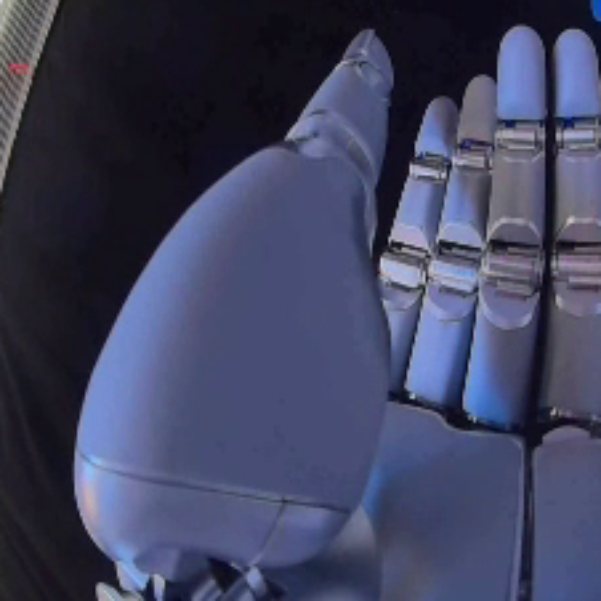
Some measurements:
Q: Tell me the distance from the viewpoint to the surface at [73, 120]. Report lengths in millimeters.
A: Estimated at 919 mm.
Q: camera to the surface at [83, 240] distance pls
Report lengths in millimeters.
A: Roughly 881 mm.
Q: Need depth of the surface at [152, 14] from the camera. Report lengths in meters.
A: It's about 0.79 m away.
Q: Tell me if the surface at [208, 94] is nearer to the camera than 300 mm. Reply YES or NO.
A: NO.
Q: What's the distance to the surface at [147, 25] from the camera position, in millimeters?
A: The depth is 798 mm.
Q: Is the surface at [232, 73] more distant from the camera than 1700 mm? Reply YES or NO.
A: NO.
